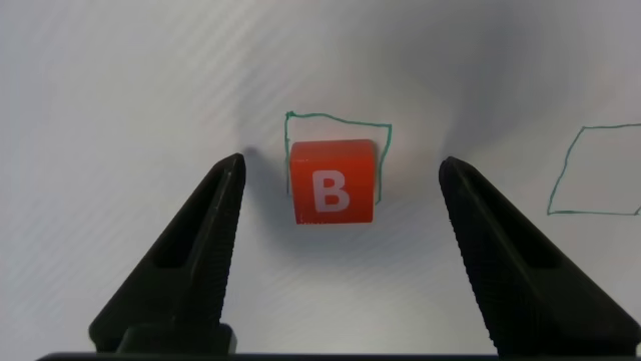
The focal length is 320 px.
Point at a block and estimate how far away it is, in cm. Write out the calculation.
Position in the image: (333, 165)
Edges: (292, 182), (375, 180)
Apparent size = sqrt((375 - 292)^2 + (182 - 180)^2) = 83 px
Real size: about 3.0 cm
Depth = focal length * real size / apparent size = 320 * 3.0 / 83 = 11.6 cm
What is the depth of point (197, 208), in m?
0.095
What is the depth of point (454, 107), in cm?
11.5
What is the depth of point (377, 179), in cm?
13.2
